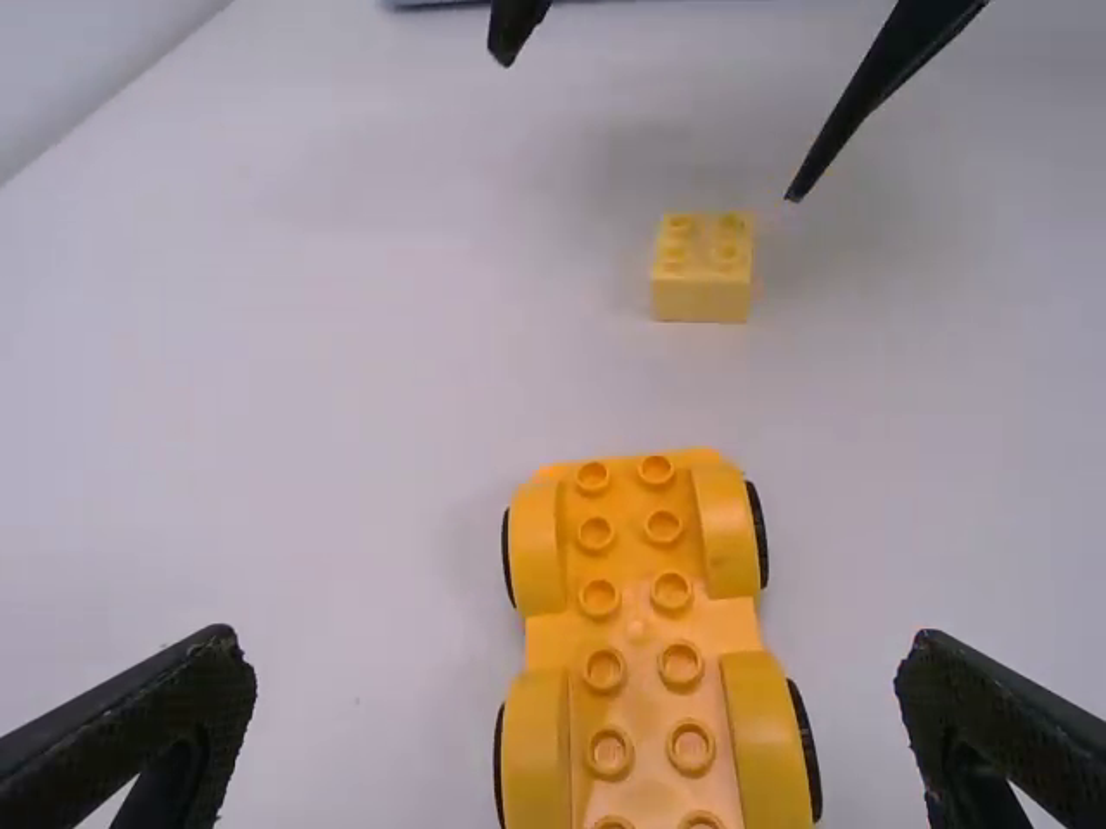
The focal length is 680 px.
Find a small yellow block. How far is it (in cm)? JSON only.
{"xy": [700, 280], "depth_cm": 21.6}
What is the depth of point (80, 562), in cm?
20.9
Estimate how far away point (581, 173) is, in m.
0.297
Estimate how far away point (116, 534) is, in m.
0.213
